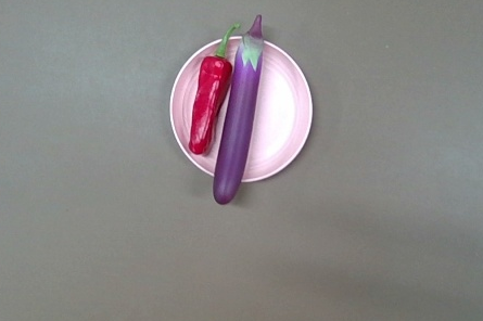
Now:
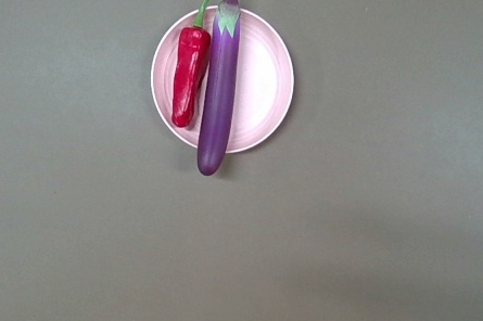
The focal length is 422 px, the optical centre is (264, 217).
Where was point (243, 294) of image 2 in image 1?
[250, 320]
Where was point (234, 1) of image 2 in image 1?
[259, 34]
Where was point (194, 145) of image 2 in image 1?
[210, 173]
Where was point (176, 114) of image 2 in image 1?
[193, 141]
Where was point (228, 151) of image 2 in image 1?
[243, 180]
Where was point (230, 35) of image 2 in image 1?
[253, 68]
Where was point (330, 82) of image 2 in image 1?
[347, 116]
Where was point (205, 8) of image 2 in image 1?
[228, 38]
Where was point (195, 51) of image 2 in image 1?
[216, 80]
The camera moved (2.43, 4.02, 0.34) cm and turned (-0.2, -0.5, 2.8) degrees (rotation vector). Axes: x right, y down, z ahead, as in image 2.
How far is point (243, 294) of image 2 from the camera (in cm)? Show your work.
In image 1: (250, 320)
Lens distortion: small
Corrected for the turn = (250, 320) rotated by (0.2, 0.5, -2.8) degrees = (259, 319)
Disparity in y = 319 - 294 = 25 px
Pixels from centre = 319 - 217 = 102 px
Depth = (focal length × move down - pixels from centre × move ahead) / disparity = (422 × 4.02 - 102 × 0.34) / 25 = (1696.44 - 34.68) / 25 = 1661.76 / 25 = 66.5 cm
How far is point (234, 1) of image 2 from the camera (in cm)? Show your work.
In image 1: (259, 34)
Lens distortion: small
Corrected for the turn = (259, 34) rotated by (0.2, 0.5, -2.8) degrees = (254, 33)
Disparity in y = 33 - 1 = 32 px
Pixels from centre = 33 - 217 = -184 px
Depth = (focal length × move down - pixels from centre × move ahead) / disparity = (422 × 4.02 - (-184) × 0.34) / 32 = (1696.44 - (-62.56)) / 32 = 1759 / 32 = 55.0 cm
